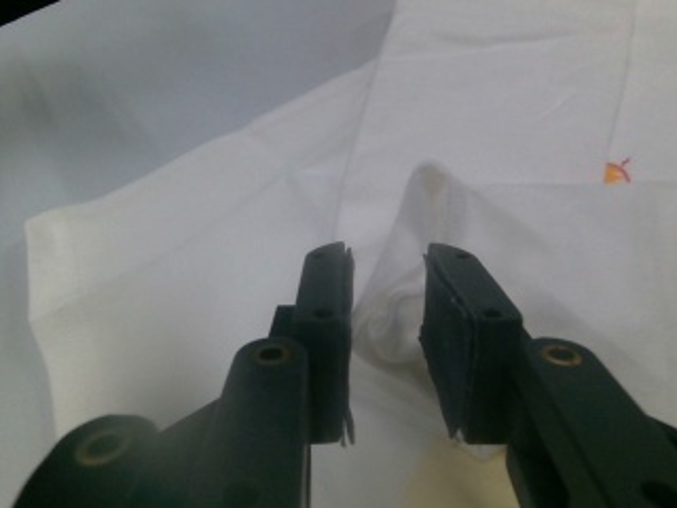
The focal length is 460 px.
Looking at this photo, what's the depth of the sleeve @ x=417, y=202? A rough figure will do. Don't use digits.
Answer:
Six inches
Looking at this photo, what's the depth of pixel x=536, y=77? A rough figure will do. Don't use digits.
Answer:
Eight inches
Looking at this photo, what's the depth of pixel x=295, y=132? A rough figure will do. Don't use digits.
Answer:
Eight inches
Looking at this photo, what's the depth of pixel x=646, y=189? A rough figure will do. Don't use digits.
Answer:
Six inches
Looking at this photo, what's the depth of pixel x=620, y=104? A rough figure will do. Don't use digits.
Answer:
Seven inches
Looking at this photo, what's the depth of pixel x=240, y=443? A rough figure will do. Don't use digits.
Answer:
Two inches
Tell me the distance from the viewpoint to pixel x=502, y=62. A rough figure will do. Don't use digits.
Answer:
Eight inches
